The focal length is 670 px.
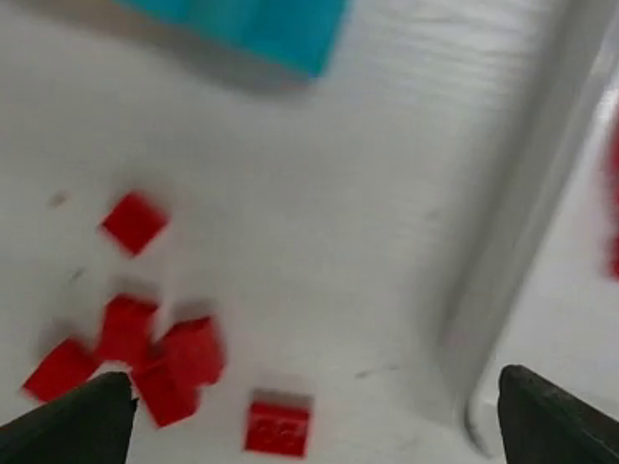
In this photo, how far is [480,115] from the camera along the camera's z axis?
0.730ft

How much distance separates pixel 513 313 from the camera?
0.606ft

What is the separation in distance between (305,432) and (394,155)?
104mm

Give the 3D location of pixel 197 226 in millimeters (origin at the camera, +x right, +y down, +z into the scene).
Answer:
(-39, -2, 234)

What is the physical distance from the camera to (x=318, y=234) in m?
0.232

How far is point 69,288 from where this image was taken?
240 millimetres

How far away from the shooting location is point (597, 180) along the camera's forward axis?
216 millimetres

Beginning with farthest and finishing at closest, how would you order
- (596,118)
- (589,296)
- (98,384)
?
(589,296) → (596,118) → (98,384)

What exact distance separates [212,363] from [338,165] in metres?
0.080

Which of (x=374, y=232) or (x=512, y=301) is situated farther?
(x=374, y=232)

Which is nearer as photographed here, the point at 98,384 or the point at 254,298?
the point at 98,384

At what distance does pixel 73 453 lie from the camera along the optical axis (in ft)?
0.372

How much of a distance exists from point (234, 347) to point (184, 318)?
2.1 cm

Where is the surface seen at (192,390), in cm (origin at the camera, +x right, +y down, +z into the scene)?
(-4.2, 5.8, 23.9)

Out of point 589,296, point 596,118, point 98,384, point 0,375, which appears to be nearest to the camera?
point 98,384

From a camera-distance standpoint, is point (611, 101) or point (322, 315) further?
point (322, 315)

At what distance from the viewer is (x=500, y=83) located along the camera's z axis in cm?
22.0

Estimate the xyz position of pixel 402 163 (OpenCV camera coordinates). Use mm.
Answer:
(32, -23, 227)

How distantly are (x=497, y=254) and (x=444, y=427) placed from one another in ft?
0.248

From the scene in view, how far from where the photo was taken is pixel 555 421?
4.15 inches

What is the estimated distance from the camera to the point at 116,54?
225mm

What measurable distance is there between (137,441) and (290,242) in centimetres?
9.8

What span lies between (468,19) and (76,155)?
5.40 inches
